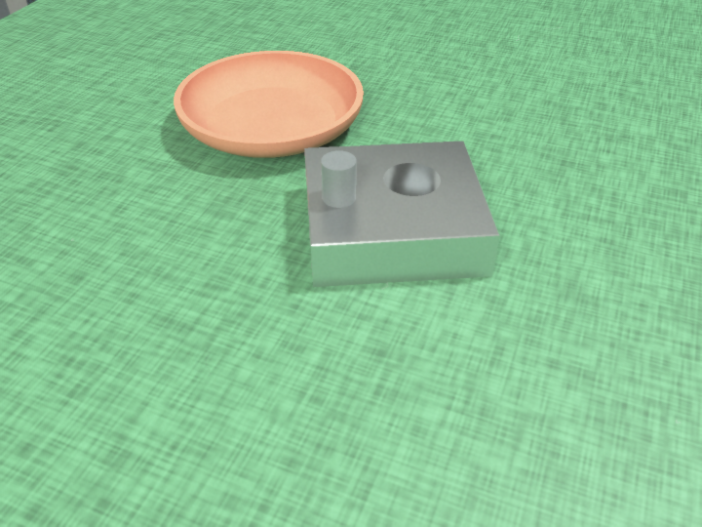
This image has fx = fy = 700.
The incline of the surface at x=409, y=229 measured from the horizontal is 0°.
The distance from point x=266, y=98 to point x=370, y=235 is 169 mm.
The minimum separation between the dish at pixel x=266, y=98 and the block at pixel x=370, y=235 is 15 mm.
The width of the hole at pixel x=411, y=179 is 27 mm.
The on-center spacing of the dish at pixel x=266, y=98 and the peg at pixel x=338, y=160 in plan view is 114 mm.
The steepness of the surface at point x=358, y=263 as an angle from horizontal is 90°.
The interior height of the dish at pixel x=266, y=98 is 17 mm.
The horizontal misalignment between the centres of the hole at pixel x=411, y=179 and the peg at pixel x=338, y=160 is 37 mm.
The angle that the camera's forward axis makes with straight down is 48°.
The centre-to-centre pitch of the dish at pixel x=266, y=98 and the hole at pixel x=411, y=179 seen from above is 119 mm.
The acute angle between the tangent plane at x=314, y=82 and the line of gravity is 51°.
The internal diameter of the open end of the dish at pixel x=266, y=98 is 100 mm.
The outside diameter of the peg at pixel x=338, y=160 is 15 mm.
